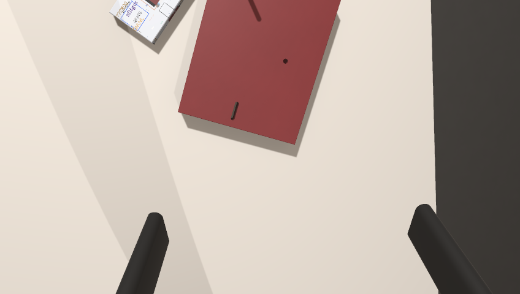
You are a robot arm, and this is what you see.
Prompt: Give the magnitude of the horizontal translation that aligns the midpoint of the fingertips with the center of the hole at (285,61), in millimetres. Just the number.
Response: 108

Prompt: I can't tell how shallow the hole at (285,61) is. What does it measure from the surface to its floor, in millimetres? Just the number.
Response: 7

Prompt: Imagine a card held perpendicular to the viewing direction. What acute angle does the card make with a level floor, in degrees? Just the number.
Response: 14

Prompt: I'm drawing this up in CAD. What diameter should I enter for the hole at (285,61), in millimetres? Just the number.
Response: 6

